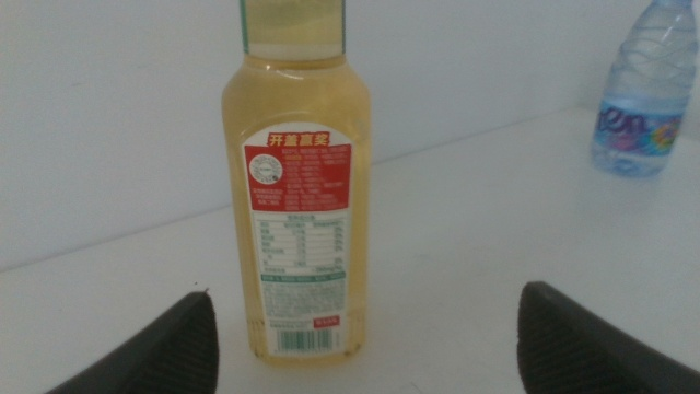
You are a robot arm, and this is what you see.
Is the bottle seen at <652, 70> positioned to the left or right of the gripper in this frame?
right
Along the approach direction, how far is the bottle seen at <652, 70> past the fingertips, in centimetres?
30.0 centimetres
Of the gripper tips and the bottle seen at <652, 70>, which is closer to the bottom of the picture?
the gripper tips
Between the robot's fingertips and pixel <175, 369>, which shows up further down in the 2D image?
pixel <175, 369>
